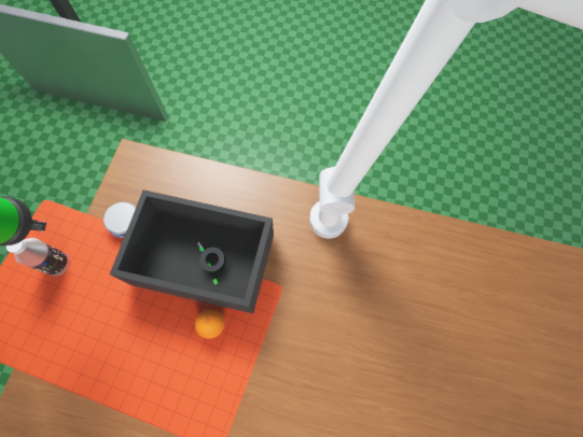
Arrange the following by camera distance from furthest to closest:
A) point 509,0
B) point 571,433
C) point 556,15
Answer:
point 571,433, point 556,15, point 509,0

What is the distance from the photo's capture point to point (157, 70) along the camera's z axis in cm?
228.2

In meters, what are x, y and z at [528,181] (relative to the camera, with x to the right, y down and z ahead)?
(1.282, -0.199, 2.061)

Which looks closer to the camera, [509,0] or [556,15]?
[509,0]

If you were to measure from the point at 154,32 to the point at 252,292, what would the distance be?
7.145 ft

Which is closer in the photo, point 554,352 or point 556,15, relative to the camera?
point 556,15

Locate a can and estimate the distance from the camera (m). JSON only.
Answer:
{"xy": [119, 219], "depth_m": 0.937}

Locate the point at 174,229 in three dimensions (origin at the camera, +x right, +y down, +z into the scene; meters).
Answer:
(-0.294, 0.030, 0.963)

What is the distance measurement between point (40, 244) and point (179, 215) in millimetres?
295

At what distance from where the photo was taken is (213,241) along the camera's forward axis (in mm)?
954

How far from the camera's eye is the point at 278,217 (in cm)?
98.3

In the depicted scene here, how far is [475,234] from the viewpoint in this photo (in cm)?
97.6

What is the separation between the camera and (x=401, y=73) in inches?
18.07

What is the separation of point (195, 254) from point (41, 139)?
169.2cm

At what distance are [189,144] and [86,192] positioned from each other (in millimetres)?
574

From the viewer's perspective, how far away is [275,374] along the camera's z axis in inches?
33.48

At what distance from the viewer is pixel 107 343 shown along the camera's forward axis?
2.845 ft

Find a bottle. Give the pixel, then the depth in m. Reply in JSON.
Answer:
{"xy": [40, 256], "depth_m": 0.824}

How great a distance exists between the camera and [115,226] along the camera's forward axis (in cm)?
93.0
